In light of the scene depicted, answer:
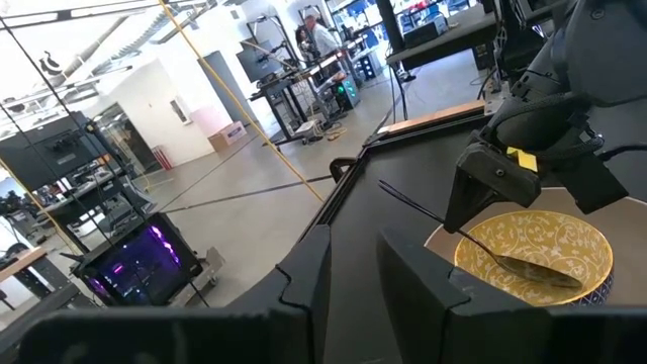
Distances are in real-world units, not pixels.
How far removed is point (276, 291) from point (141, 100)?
6.505m

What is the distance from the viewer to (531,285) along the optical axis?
0.292 metres

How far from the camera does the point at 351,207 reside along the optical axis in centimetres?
64.7

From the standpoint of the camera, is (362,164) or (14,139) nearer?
(362,164)

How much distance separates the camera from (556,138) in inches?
10.22

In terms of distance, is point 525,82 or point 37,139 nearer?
point 525,82

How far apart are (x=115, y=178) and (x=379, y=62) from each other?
420.0cm

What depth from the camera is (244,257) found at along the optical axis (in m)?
2.588

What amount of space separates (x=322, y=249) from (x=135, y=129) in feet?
21.585

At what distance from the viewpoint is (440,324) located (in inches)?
2.42

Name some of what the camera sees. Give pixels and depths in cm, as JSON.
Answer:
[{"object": "silver spoon", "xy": [531, 268], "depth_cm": 30.4}]

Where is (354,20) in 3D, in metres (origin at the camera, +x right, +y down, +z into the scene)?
(0.423, -2.453, 4.867)

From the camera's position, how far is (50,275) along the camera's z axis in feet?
6.876

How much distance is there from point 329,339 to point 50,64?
5.747m

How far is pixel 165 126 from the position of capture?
5771 millimetres

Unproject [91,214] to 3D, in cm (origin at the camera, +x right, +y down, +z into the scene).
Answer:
(-182.8, 23.3, 252.6)

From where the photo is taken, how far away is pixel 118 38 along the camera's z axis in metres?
5.080

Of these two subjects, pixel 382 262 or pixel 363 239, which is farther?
pixel 363 239
